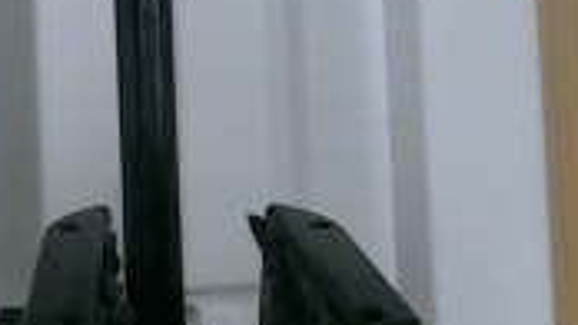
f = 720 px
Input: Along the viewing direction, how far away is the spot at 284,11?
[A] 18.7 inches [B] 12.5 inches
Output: [B] 12.5 inches
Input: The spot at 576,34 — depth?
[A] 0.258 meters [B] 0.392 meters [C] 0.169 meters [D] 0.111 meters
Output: [B] 0.392 meters
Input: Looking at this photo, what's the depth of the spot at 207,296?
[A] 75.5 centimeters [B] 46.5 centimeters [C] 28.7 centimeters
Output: [C] 28.7 centimeters
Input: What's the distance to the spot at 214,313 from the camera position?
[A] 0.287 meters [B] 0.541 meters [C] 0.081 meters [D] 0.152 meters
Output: [A] 0.287 meters
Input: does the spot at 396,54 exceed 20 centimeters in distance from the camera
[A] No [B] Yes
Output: [B] Yes
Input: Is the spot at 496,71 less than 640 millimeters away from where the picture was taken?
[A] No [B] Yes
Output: [B] Yes
